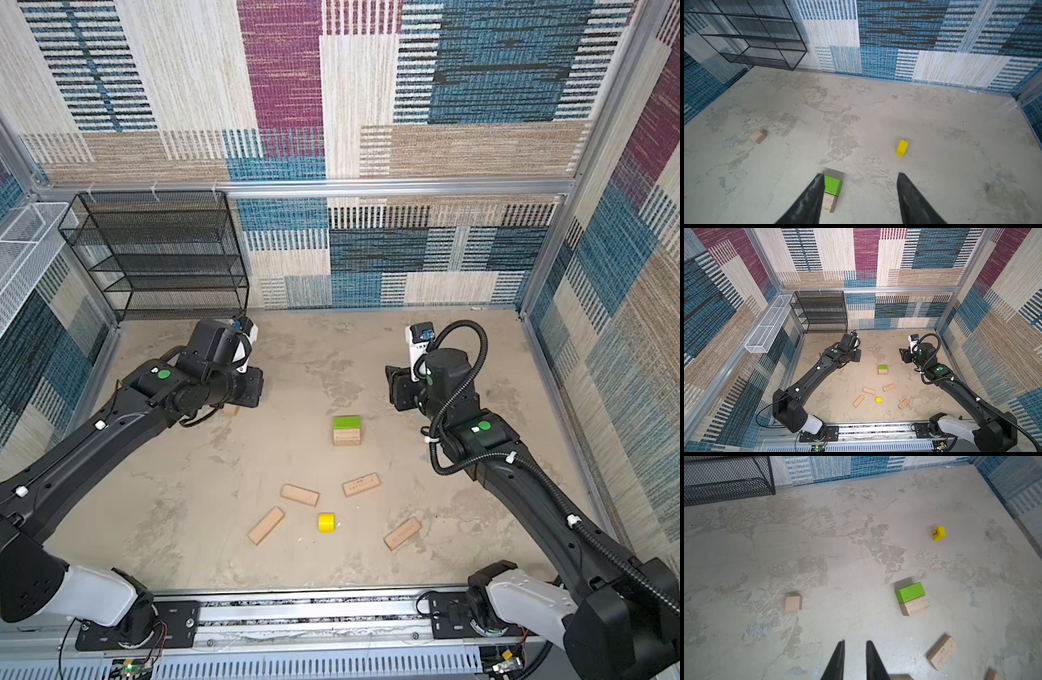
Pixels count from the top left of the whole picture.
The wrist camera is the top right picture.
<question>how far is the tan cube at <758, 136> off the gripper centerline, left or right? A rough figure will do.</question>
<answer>0.31 metres to the left</answer>
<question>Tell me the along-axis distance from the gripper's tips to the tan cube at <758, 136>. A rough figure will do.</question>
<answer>roughly 0.25 metres</answer>
